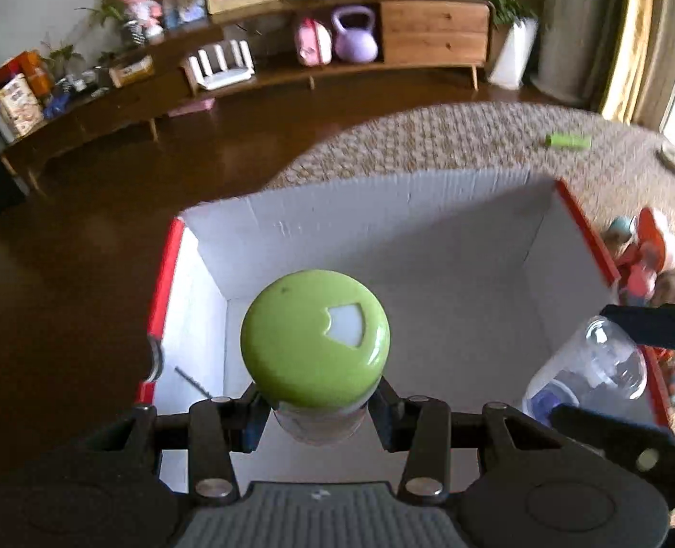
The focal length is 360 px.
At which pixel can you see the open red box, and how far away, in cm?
(163,283), 19.5 cm

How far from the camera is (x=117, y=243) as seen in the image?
3.708 feet

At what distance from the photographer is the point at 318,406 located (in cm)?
9.4

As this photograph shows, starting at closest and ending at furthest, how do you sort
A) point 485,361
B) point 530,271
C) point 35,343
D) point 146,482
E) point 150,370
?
1. point 146,482
2. point 150,370
3. point 485,361
4. point 530,271
5. point 35,343

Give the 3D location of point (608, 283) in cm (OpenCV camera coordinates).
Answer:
(16.5, 0.3, 17.2)

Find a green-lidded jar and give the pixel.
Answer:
(315, 344)

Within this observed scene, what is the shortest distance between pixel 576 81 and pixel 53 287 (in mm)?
2544

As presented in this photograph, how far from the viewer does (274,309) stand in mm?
99

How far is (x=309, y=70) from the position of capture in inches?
54.25

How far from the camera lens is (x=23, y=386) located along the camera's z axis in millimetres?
824

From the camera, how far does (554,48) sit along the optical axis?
4.225ft

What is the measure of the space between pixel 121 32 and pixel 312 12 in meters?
0.845

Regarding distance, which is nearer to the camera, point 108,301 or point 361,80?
point 108,301

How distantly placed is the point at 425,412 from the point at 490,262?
237 mm

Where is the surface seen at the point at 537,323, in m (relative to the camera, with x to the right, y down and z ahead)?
(0.170, 0.040, 0.268)

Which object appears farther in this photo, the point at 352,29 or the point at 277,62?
the point at 277,62

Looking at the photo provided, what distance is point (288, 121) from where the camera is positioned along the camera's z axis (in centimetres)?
142.8

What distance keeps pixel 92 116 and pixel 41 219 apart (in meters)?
0.579

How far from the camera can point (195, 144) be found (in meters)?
1.420
